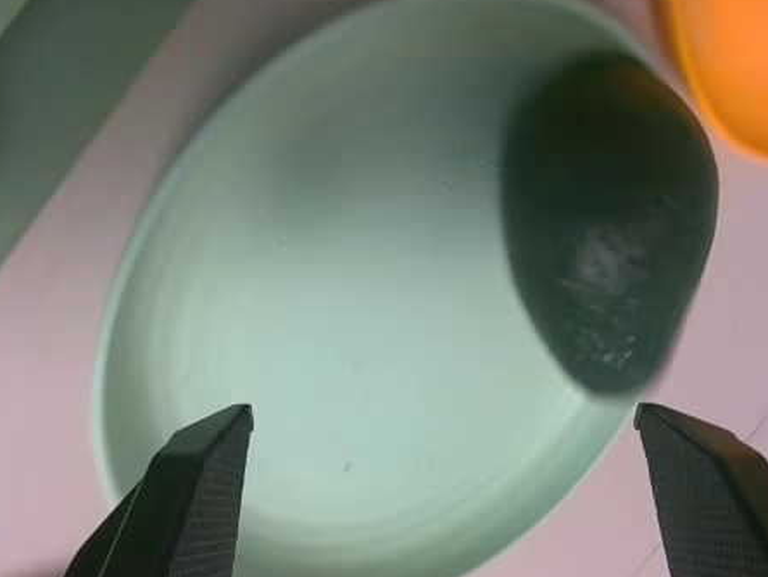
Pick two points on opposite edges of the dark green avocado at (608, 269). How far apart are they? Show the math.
Real size ≈ 9.9 cm
Endpoints: (608, 50), (608, 394)
Size in the image = 394 - 50 = 344 px
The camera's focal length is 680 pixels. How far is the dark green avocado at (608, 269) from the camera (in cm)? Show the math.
Depth = focal length · real size / size in the image = 680 · 9.9 / 344 = 19.6 cm
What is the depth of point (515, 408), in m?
0.24
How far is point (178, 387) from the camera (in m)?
0.18
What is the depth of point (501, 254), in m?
0.20
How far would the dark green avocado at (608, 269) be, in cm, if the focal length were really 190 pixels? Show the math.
Depth = focal length · real size / size in the image = 190 · 9.9 / 344 = 5.5 cm
